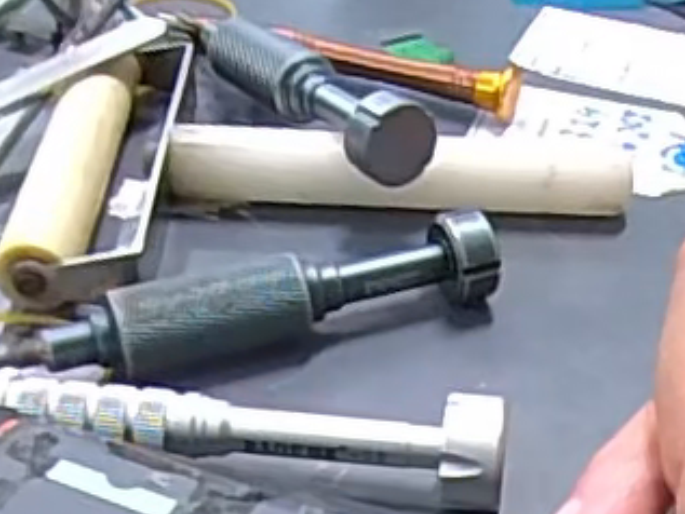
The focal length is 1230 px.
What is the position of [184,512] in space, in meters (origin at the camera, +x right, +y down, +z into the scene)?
(-0.022, 0.037, 0.177)

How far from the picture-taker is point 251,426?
20.0 cm

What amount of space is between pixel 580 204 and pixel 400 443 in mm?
88

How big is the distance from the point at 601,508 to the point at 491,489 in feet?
0.092

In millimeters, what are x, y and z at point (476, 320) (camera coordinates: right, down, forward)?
(26, 12, 239)

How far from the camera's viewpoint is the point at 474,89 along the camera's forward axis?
29.8cm

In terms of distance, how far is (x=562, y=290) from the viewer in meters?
0.247

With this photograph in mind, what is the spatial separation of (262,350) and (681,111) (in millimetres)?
137

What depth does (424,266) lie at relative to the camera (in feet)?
0.769

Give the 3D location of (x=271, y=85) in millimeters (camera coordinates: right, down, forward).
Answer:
(-15, -38, 278)

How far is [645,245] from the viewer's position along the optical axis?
26.1 cm

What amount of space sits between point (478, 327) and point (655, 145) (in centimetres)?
8.4

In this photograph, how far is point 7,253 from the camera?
0.233 metres

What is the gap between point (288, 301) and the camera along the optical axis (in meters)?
0.224

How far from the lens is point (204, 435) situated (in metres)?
0.200

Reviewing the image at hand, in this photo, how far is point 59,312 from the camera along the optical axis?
0.238 meters

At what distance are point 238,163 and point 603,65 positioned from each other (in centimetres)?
11.4

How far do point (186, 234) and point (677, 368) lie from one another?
0.126 metres
